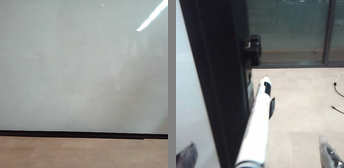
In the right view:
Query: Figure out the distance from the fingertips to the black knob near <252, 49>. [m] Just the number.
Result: 0.06
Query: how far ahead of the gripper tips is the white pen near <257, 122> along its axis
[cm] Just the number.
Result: 2
